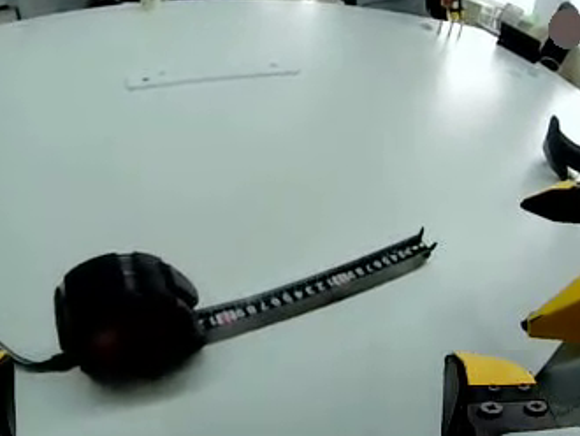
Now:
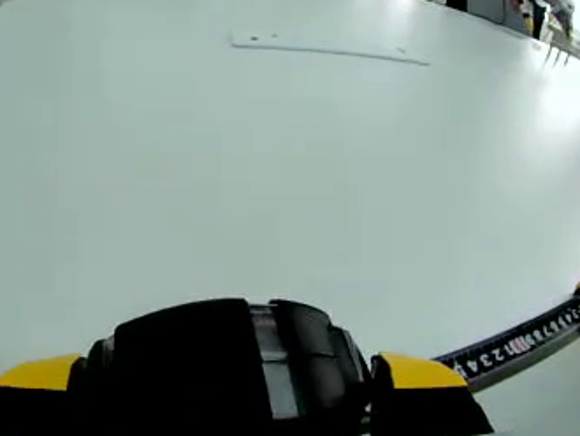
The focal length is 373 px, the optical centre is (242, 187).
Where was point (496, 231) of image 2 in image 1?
[334, 207]
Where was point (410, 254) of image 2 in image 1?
[256, 233]
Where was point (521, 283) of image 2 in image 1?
[354, 243]
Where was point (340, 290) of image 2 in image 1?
[204, 263]
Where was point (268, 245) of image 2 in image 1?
[155, 240]
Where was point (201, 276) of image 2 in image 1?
hidden
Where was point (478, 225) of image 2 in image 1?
[318, 205]
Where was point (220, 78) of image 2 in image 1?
[119, 121]
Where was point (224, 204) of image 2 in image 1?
[125, 218]
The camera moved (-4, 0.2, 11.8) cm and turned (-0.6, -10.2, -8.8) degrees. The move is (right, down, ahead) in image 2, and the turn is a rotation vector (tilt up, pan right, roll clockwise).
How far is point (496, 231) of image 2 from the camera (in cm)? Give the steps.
Match in image 1: (334, 207)
Lens distortion: too large to triangulate
Depth by eye ≈ 23.9 cm
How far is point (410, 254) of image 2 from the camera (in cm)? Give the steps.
Match in image 1: (256, 233)
Lens distortion: too large to triangulate
Depth by eye ≈ 21.8 cm
